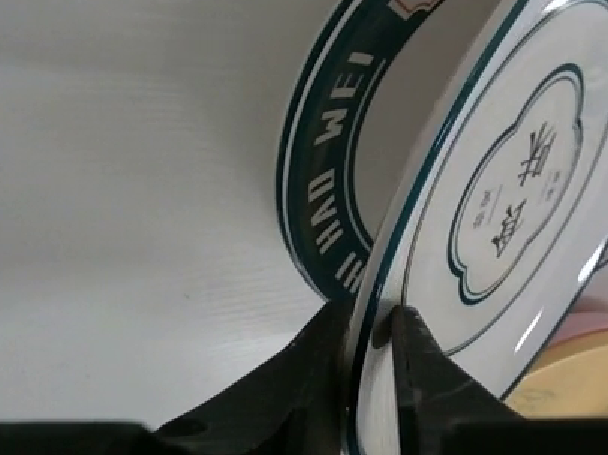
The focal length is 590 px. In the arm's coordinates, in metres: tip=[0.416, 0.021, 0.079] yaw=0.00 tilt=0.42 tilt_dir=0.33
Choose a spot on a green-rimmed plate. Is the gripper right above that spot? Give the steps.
Green-rimmed plate: at (319, 169)
Spot straight below the gripper: (312, 210)
Offset right in the image ≈ 0.004 m
Offset up in the image ≈ 0.013 m
Image right, in the arm's axes = (cos(yaw), sin(yaw)) = (cos(0.00), sin(0.00)) = (1.000, 0.000)
Image up, in the arm's axes = (-sin(yaw), cos(yaw)) = (0.000, 1.000)
Move = offset right · image right + offset up · image up = 0.004 · (1.000, 0.000) + 0.013 · (0.000, 1.000) = (0.004, 0.013) m
Target = tip + move = (0.416, 0.021) + (0.004, 0.013) = (0.420, 0.034) m
Length of the move = √(0.004² + 0.013²) = 0.014 m
Lined up (within 0.02 m)? 0.014 < 0.02, so yes
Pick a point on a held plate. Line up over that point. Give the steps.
Held plate: at (536, 169)
Spot straight below the gripper: (312, 210)
Offset right in the image ≈ 0.067 m
Offset up in the image ≈ 0.008 m
Image right, in the arm's axes = (cos(yaw), sin(yaw)) = (cos(0.00), sin(0.00)) = (1.000, 0.000)
Image up, in the arm's axes = (-sin(yaw), cos(yaw)) = (0.000, 1.000)
Move = offset right · image right + offset up · image up = 0.067 · (1.000, 0.000) + 0.008 · (0.000, 1.000) = (0.067, 0.008) m
Target = tip + move = (0.416, 0.021) + (0.067, 0.008) = (0.483, 0.029) m
Length of the move = √(0.067² + 0.008²) = 0.067 m
Lined up to begin with (within 0.02 m)? 0.067 ≥ 0.02, so no
